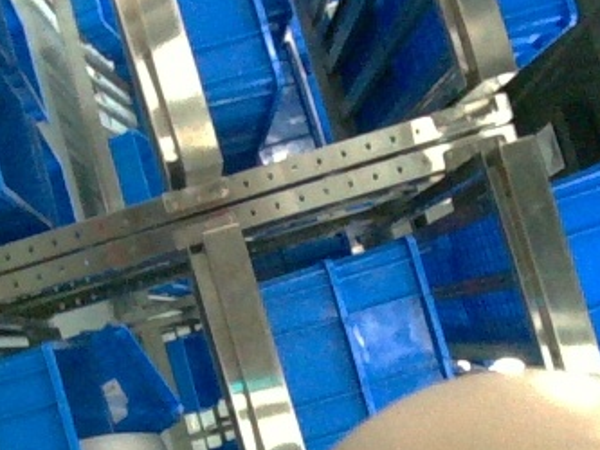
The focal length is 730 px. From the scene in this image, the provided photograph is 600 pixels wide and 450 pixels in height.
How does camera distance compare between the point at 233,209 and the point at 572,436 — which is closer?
the point at 572,436

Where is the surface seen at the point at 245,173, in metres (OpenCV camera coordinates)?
(-0.108, -0.098, 1.445)

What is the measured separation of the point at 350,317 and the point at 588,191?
48.6 centimetres

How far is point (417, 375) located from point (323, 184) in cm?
41.5

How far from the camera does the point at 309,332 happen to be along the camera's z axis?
132.3 cm

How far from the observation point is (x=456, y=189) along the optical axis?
1483mm

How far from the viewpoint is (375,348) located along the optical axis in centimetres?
133.1

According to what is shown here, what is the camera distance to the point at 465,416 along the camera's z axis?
8.0 cm

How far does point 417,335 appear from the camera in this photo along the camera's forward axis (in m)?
1.341

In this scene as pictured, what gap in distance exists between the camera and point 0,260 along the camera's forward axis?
4.711 feet

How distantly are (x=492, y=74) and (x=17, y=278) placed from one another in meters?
0.982

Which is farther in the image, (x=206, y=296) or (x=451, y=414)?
(x=206, y=296)

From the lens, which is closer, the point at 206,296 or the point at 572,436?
the point at 572,436

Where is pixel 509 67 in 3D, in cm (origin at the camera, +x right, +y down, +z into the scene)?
(36.6, -27.4, 132.9)

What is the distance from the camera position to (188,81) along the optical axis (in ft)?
4.345

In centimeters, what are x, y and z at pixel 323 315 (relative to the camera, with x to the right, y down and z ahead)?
(4.2, 16.9, 133.2)

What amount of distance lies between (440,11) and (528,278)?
1.672 feet

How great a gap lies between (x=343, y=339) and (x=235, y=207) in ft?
1.109

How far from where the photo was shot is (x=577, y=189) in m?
1.333

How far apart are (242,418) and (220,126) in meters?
0.590

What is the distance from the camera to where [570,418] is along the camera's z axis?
0.076m
